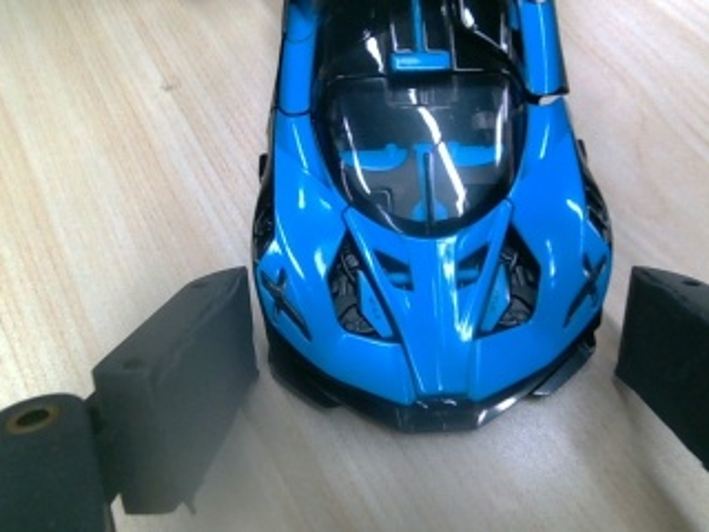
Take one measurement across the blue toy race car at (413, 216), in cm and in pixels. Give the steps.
Actual size: about 6.0 cm
Opposite edges: (255, 216), (605, 216)
Apparent size = 605 - 255 = 350 px
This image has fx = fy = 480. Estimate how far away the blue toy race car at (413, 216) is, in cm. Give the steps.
Depth = focal length * actual size / apparent size = 480 * 6.0 / 350 = 8.2 cm
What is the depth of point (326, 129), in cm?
8.7
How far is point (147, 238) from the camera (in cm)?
11.7
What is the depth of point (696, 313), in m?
0.069
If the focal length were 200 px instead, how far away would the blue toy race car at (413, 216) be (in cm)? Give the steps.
Depth = focal length * actual size / apparent size = 200 * 6.0 / 350 = 3.4 cm
